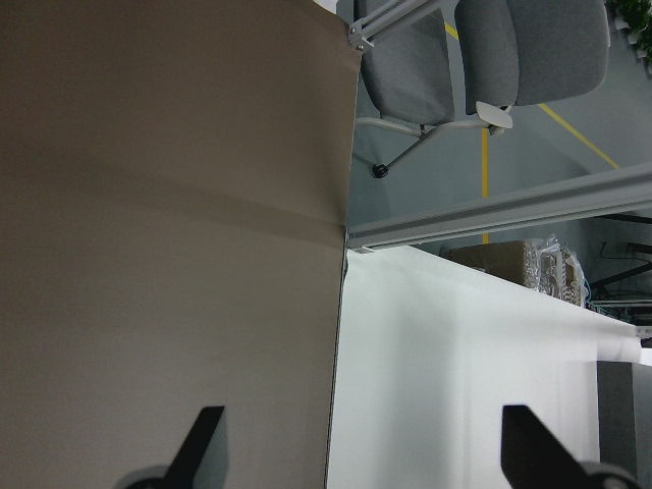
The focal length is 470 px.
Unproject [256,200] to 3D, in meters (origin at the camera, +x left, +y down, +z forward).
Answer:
(0.082, -0.050, 0.548)

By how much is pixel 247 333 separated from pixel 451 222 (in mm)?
255

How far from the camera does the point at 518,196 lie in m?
0.47

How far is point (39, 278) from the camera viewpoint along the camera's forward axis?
0.39 m

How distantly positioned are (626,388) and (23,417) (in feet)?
3.92

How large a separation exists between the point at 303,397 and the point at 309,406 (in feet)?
0.04

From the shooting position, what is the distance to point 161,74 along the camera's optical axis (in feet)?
1.63

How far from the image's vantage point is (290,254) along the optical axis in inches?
22.29

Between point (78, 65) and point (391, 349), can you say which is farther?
point (391, 349)

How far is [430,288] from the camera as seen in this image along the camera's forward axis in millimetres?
750

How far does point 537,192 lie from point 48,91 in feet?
1.53

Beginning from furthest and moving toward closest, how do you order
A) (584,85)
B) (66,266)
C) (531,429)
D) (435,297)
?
(584,85) > (435,297) > (66,266) > (531,429)

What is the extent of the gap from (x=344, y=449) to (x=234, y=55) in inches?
19.62

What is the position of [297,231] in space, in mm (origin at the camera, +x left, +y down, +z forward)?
(35, -13, 579)

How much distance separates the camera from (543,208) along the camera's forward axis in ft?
1.48

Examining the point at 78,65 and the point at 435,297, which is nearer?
the point at 78,65

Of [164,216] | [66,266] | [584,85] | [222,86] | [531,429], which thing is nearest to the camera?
[531,429]

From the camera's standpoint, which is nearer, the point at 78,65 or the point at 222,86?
the point at 78,65

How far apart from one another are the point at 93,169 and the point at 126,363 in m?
0.18

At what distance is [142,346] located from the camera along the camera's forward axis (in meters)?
0.44

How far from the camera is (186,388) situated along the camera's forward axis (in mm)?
458

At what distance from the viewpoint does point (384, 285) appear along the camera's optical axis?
0.68m

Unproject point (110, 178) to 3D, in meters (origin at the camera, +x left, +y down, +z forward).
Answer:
(0.205, -0.061, 0.446)
